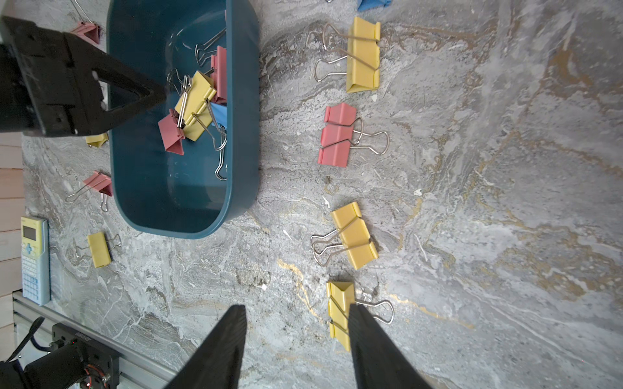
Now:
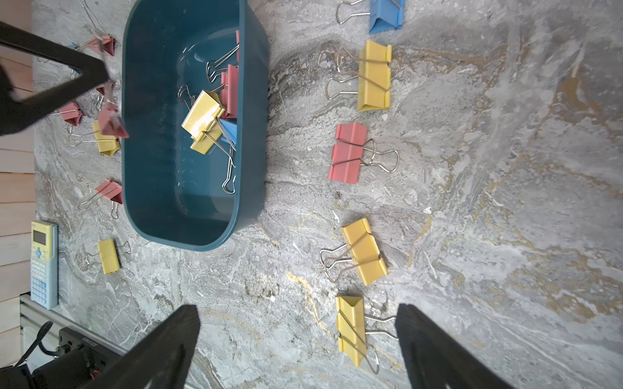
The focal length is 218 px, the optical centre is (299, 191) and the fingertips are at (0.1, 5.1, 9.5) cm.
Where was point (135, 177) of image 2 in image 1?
[122, 166]
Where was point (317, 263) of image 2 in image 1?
[308, 249]
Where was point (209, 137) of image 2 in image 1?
[199, 123]
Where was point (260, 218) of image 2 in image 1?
[250, 206]
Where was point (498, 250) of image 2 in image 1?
[489, 230]
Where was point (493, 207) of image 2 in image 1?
[483, 187]
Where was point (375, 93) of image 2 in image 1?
[364, 72]
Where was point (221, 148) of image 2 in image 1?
[212, 135]
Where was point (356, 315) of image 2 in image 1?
[346, 300]
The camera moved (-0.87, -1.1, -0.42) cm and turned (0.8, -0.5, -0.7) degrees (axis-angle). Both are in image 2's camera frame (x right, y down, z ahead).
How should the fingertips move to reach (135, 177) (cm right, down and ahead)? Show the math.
In image 1: (122, 166)
Lens distortion: small, but non-square pixels can throw off triangulation
Depth ≈ 25.1 cm
Right of the camera = (x - centre x) · depth / focal length = (135 - 299) · 25.1 / 218 = -18.9 cm
Down from the camera = (y - centre y) · depth / focal length = (177 - 191) · 25.1 / 218 = -1.6 cm
From the fingertips = (right, down, depth) - fingertips = (-18.9, -1.6, 25.1) - (0.1, 5.1, 9.5) = (-19.0, -6.7, 15.6) cm
Between the fingers? no
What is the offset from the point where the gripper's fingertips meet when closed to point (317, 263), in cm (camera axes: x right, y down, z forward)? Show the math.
In image 1: (308, 249)
Lens distortion: small, but non-square pixels can throw off triangulation
Depth ≈ 23.0 cm
Right of the camera ≈ 2.0 cm
Down from the camera ≈ 7.0 cm
From the fingertips = (right, down, depth) - fingertips = (2.0, 7.0, 23.0) - (0.1, 5.1, 9.5) = (1.9, 1.9, 13.5) cm
Between the fingers? no
